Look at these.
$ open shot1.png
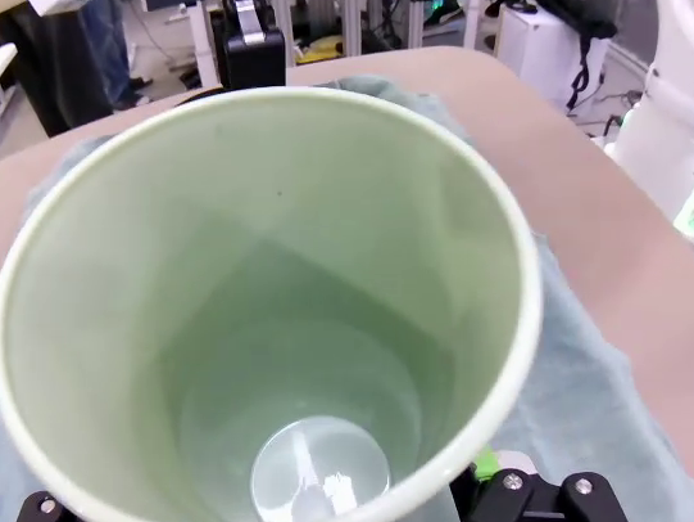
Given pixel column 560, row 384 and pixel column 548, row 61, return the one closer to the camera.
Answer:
Pixel column 560, row 384
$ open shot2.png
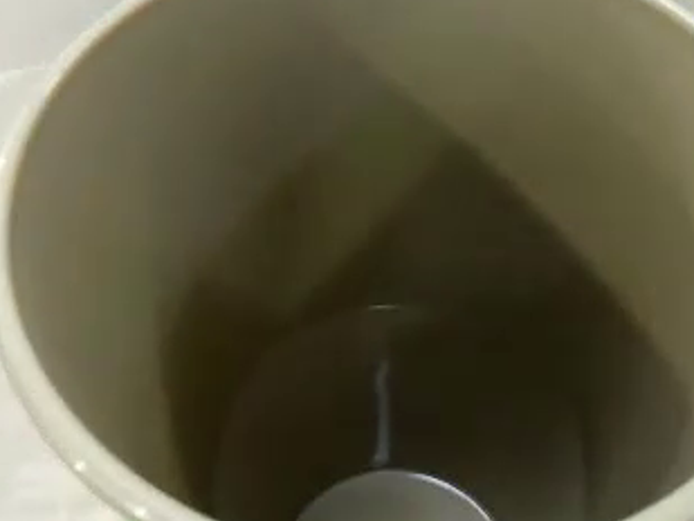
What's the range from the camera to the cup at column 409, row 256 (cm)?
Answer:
16.2cm
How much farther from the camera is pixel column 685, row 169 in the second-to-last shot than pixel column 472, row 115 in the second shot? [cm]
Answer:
28.9cm
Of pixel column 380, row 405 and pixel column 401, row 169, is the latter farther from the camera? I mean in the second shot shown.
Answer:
No
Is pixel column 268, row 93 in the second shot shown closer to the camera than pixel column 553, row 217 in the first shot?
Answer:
Yes
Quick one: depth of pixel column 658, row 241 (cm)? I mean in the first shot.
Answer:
29.1cm
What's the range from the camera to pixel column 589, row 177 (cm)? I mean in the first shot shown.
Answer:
33.7cm
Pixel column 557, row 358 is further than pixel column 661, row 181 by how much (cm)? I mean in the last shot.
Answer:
4.2cm
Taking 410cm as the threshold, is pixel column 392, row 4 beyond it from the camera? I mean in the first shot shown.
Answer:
No
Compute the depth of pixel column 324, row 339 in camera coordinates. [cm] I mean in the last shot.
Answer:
17.4cm
